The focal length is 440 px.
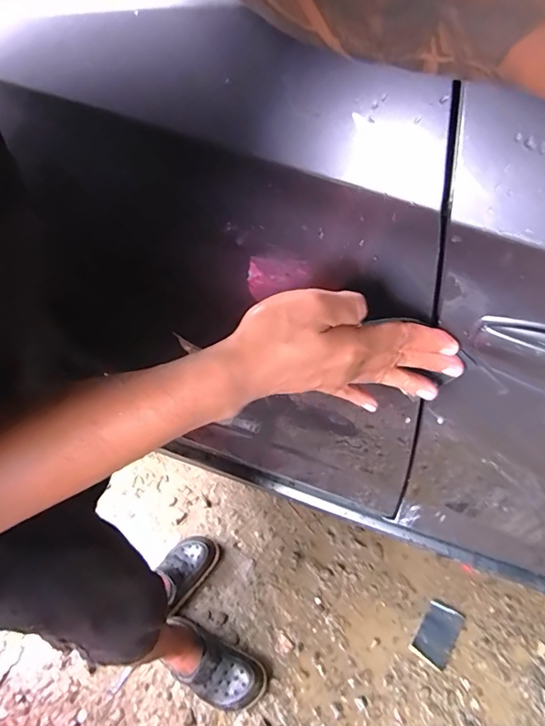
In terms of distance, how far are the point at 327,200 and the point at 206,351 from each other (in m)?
0.14

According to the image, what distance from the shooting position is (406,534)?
28.57 inches

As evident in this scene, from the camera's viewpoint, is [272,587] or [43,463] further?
[272,587]

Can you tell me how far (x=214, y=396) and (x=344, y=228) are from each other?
151mm

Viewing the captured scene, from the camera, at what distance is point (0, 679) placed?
0.95 m

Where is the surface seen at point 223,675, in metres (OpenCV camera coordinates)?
(-0.095, 0.606, 0.861)

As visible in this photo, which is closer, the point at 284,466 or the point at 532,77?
the point at 532,77

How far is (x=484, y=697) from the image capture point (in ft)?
2.70

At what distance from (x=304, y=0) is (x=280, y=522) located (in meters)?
1.03

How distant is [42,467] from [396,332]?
9.62 inches

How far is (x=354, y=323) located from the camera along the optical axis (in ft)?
0.98

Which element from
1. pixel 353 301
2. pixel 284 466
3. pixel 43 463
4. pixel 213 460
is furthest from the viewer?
pixel 213 460

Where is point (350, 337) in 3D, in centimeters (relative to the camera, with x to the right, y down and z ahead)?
(5.2, -1.7, 29.4)

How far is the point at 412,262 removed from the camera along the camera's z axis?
0.31 meters

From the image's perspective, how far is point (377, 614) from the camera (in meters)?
0.93

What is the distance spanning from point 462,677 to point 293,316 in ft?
2.99

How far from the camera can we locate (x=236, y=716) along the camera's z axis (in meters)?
0.87

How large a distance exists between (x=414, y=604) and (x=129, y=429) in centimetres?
89.0

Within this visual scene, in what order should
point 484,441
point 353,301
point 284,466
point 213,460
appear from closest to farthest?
point 353,301
point 484,441
point 284,466
point 213,460

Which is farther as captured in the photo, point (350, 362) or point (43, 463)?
point (350, 362)

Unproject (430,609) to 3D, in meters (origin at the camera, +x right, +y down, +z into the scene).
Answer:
(0.327, 0.512, 0.919)

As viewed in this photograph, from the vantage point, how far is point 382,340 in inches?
12.16

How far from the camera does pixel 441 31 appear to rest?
7.67 inches
